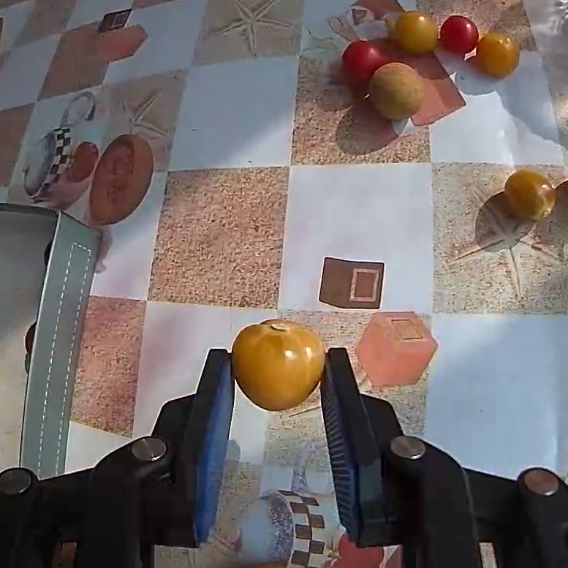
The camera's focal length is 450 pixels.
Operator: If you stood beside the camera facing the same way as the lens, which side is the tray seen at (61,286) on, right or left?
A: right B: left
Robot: B: left
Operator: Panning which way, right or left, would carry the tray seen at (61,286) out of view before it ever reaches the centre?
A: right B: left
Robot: A: right
